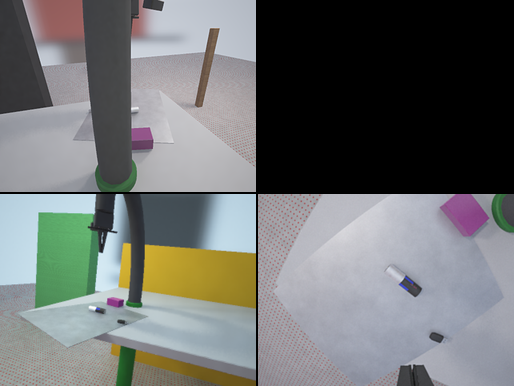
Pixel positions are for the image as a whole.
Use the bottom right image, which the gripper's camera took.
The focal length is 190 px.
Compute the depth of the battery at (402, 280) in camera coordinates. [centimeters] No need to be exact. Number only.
32

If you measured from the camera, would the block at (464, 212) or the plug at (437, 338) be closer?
block

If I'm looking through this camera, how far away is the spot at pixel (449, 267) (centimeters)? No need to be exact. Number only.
33

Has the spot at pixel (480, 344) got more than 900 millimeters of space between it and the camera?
nope

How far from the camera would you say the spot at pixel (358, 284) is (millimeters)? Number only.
342

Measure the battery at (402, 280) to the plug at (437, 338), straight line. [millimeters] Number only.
139

